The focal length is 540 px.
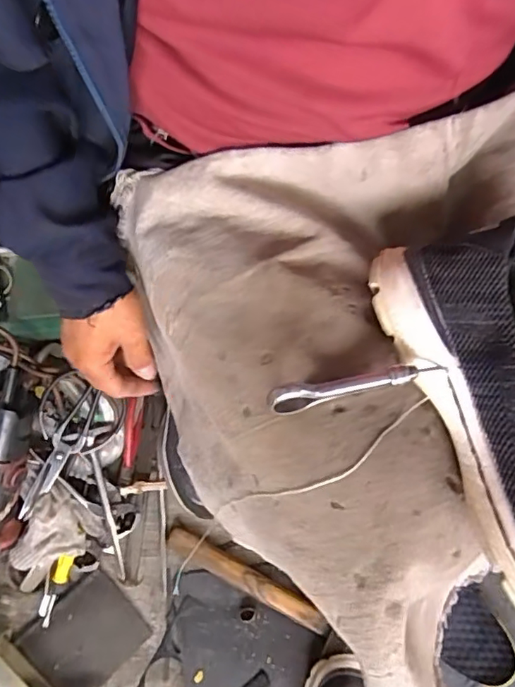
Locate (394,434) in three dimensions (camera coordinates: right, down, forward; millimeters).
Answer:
(78, 52, 308)

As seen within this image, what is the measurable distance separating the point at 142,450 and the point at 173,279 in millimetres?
397

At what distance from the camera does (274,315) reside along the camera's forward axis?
338 mm

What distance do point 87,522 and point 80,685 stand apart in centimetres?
19.5

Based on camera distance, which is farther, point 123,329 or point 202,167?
point 123,329

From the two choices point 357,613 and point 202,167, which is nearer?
point 357,613

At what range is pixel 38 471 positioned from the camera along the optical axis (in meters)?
0.660

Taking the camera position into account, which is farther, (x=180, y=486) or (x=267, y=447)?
(x=180, y=486)

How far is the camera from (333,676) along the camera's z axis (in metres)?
0.592

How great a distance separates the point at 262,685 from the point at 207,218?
558 mm

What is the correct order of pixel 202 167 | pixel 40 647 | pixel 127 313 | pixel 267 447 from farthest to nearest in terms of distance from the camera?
1. pixel 40 647
2. pixel 127 313
3. pixel 202 167
4. pixel 267 447

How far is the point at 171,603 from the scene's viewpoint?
673mm

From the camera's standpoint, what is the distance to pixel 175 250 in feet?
1.236

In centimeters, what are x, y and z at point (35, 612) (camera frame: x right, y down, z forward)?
(-27.5, 33.3, 67.0)

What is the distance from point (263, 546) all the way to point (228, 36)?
29.5 centimetres

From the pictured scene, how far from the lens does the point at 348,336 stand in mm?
333

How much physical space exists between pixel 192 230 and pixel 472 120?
0.192 metres

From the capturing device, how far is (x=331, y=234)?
359 millimetres

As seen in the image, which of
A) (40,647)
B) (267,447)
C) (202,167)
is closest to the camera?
(267,447)

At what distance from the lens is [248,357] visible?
340 millimetres

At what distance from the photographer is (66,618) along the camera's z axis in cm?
66.3

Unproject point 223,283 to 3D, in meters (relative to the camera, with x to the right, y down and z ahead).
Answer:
(-0.022, -0.039, 0.355)

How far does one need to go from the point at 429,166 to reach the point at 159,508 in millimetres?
533
